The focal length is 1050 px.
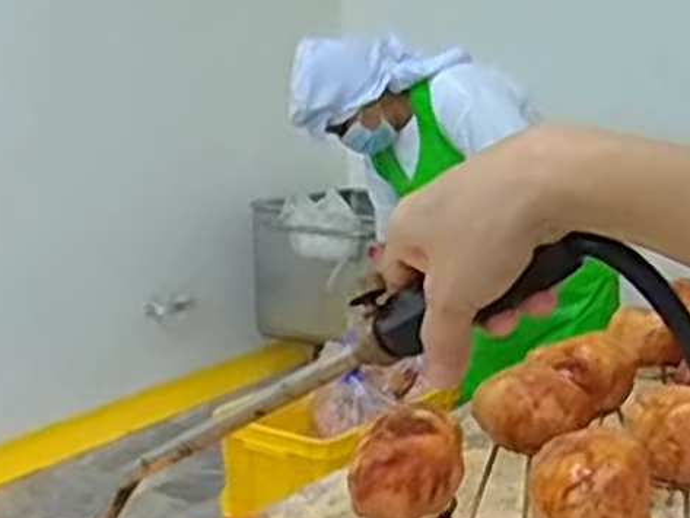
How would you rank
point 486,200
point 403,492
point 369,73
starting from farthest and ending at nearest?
point 369,73 → point 403,492 → point 486,200

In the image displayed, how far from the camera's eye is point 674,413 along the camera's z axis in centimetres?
108.8

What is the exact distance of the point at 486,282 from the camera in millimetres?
386

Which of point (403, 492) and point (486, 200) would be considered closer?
point (486, 200)

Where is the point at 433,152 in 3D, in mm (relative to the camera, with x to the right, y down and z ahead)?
(218, -256, 2550)

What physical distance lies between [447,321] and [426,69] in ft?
7.111

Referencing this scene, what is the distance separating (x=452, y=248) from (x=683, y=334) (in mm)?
95

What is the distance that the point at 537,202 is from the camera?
358 millimetres

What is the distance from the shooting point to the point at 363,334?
18.07 inches

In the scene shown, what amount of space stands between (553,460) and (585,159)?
25.91 inches

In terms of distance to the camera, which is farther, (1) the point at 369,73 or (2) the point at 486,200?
(1) the point at 369,73

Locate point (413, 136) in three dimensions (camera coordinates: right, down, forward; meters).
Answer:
(0.168, -0.292, 2.536)

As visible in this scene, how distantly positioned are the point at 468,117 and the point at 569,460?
58.06 inches

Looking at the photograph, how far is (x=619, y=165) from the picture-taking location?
34.1 cm

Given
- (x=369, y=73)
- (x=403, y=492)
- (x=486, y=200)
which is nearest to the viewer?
(x=486, y=200)

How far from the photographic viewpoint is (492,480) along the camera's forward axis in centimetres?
147.6

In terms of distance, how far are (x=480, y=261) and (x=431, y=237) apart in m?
0.023

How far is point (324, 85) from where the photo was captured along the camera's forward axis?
2.478 metres

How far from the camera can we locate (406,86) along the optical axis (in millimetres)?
2472

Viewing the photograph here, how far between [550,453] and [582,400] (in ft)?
0.730

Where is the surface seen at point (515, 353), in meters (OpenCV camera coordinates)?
(0.229, 0.127, 1.391)

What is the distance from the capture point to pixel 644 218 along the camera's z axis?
13.45 inches
